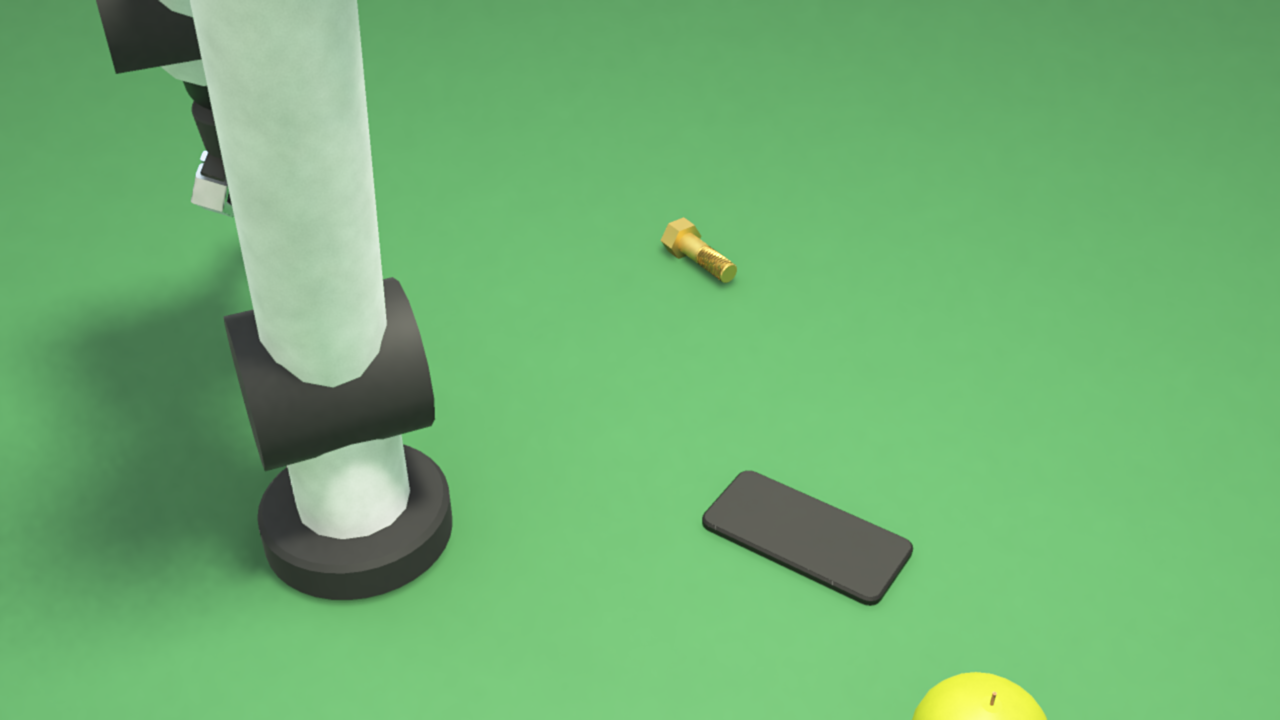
camera to the bolt at pixel x=692, y=247 distance pls Answer: 47.2 inches
camera to point x=271, y=304 distance pls Answer: 29.6 inches
camera to point x=792, y=531 distance pls Answer: 36.8 inches
camera to point x=505, y=291 distance pls Answer: 46.6 inches
camera to the phone at pixel x=809, y=537 distance pls Answer: 36.7 inches
